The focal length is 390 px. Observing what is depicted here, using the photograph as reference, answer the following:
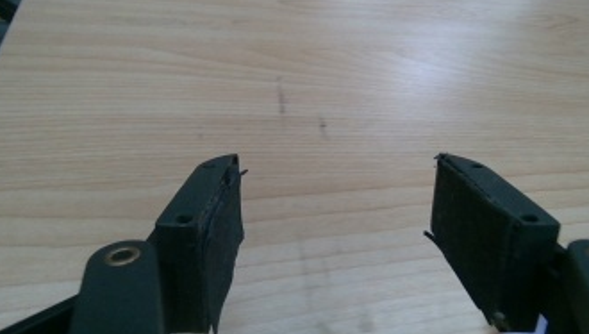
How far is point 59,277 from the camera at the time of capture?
14.5 centimetres

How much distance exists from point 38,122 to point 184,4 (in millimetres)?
122

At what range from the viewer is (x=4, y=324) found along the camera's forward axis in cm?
13.3

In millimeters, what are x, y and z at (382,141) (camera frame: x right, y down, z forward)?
(47, -14, 208)

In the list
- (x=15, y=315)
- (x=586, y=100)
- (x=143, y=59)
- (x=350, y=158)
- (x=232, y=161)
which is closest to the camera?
(x=232, y=161)

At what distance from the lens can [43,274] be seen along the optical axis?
145 mm

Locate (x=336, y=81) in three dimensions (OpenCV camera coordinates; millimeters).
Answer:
(25, -51, 231)

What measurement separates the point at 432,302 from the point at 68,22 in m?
0.249

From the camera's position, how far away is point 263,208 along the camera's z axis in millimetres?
174

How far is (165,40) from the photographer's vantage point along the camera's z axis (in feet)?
0.761

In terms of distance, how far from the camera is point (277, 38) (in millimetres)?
248

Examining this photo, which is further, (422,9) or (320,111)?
(422,9)

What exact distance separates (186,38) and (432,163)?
6.37 inches

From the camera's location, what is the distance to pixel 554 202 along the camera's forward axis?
0.652 ft

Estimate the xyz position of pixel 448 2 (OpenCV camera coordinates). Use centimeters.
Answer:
(12.4, -13.3, 30.7)

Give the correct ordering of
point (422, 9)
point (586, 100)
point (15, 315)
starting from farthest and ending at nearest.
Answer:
point (422, 9)
point (586, 100)
point (15, 315)

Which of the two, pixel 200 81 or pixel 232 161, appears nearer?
pixel 232 161

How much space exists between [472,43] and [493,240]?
243 millimetres

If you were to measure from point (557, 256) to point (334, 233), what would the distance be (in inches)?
4.20

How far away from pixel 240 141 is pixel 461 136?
12.4 cm

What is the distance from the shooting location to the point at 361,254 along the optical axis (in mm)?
167

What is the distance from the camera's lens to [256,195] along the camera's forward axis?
17.7cm

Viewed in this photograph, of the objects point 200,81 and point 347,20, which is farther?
point 347,20
